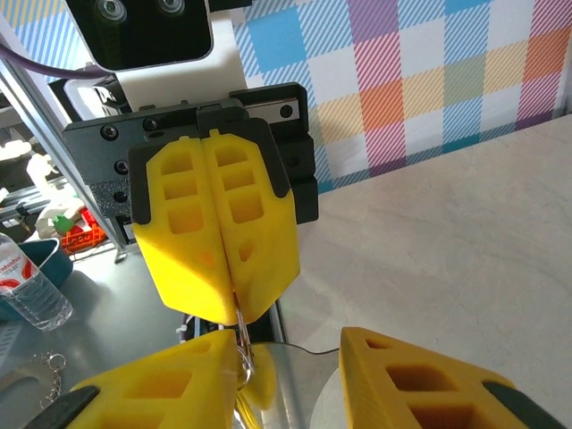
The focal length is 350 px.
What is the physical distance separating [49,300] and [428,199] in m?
0.68

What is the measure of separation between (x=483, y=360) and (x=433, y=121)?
0.52 meters

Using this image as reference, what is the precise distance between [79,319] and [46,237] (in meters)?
0.34

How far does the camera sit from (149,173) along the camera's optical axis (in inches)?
4.51

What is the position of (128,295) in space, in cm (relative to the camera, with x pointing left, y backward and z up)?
(27.7, -63.0, -14.4)

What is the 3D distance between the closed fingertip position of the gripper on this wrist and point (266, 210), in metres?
0.04

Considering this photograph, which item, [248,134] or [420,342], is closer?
[248,134]

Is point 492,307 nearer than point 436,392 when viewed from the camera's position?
No

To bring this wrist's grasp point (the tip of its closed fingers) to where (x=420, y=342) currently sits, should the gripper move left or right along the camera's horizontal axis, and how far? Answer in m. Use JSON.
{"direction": "right", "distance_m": 0.167}

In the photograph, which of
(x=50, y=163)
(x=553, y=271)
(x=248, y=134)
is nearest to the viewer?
(x=248, y=134)

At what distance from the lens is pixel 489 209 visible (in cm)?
57.0

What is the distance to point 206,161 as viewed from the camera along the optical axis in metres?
0.12

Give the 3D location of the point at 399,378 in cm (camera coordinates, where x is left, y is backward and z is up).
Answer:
(-2.4, -7.2, -3.4)

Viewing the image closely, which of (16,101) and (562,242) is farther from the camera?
(16,101)

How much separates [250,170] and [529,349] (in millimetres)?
426

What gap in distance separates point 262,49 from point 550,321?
57.4 cm

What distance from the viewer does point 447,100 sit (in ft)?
2.38

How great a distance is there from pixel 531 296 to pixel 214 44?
479 millimetres

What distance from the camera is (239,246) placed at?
0.10 meters

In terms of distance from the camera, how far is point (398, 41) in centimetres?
64.0

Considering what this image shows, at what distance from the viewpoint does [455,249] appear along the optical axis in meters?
0.52

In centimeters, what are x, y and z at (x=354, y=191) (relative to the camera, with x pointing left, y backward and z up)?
(-14.6, -70.7, 4.8)

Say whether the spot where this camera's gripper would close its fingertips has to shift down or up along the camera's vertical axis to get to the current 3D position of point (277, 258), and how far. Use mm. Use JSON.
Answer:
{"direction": "up", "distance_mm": 22}

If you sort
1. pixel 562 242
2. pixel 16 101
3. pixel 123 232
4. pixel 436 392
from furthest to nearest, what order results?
pixel 16 101, pixel 562 242, pixel 123 232, pixel 436 392

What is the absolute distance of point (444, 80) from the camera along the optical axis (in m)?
0.70

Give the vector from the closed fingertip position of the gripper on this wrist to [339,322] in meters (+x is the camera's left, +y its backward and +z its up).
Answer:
(-0.077, -0.385, -0.110)

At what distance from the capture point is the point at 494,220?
1.800ft
